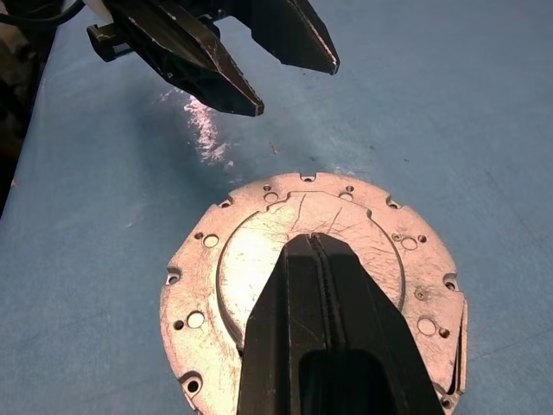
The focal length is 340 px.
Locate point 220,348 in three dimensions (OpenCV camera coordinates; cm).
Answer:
(-1.4, 3.9, 9.3)

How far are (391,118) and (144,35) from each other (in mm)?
166

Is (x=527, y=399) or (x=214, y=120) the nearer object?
(x=527, y=399)

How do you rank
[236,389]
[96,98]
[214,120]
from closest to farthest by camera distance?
[236,389] → [214,120] → [96,98]

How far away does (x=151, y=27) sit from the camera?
0.114 meters

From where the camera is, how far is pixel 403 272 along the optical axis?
10.6 cm

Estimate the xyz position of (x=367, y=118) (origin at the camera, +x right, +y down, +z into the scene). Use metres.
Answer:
(0.064, -0.059, 0.228)

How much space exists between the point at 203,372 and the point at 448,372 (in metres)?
0.066

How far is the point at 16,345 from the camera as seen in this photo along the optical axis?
0.495 feet

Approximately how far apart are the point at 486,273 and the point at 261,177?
12.4 cm

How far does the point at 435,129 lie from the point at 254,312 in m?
0.194

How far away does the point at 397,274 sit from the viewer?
0.346 ft

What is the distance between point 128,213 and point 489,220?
193 millimetres

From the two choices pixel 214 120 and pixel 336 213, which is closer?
pixel 336 213

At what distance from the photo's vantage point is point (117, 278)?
0.167 meters

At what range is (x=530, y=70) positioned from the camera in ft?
0.803

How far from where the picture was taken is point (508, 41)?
0.889ft

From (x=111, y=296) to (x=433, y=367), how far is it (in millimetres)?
139

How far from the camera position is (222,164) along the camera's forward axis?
212 mm

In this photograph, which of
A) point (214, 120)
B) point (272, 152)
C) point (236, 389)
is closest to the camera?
point (236, 389)

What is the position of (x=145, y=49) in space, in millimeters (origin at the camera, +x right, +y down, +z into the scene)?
(-44, -55, 119)

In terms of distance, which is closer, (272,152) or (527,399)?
(527,399)

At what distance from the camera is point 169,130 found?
0.776 ft
